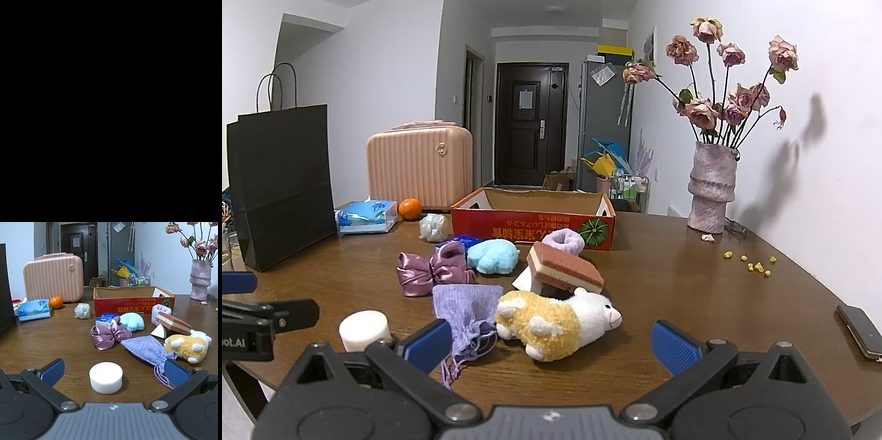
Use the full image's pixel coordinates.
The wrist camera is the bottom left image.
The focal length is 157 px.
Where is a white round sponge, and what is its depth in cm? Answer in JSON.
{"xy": [105, 377], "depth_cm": 25.7}
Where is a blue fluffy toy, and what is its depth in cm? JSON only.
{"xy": [132, 322], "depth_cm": 47.8}
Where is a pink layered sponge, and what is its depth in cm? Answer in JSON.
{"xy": [173, 323], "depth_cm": 40.1}
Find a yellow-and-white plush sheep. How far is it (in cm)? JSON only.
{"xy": [188, 345], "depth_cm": 31.8}
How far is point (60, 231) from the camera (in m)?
4.13
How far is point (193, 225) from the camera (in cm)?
61.4
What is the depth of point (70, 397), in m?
0.25
